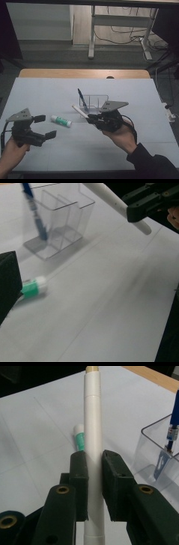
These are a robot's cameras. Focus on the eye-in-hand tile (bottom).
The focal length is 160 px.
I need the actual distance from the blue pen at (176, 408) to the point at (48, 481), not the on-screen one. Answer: 20.2 centimetres
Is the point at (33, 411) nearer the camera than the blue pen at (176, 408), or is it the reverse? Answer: the blue pen at (176, 408)
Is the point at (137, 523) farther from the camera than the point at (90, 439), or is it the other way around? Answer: the point at (90, 439)
